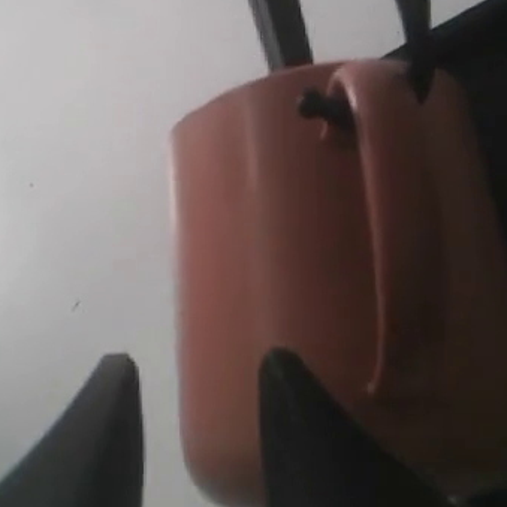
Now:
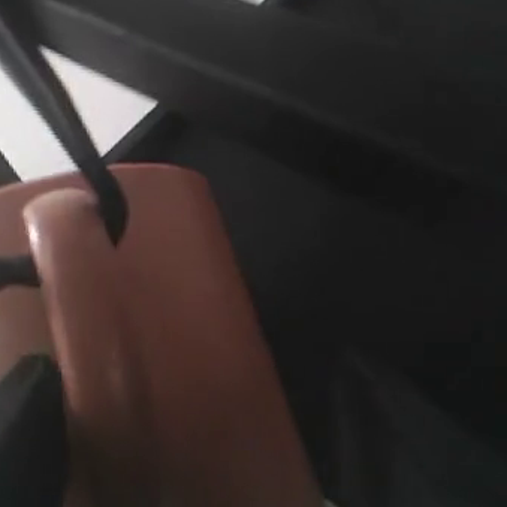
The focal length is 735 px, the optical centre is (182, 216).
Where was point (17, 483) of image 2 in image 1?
on the gripper
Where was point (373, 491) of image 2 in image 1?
on the gripper
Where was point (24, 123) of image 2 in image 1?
[239, 52]
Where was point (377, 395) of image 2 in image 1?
on the gripper
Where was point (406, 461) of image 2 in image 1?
on the gripper
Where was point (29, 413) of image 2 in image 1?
on the gripper
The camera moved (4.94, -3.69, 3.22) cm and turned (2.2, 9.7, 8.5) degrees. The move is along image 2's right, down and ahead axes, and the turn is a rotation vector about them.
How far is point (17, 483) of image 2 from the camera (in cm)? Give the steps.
In image 1: it moves with the camera, so can't triangulate
Depth ≈ 9.4 cm
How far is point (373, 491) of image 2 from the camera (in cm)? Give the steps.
In image 1: it moves with the camera, so can't triangulate
Depth ≈ 10.0 cm
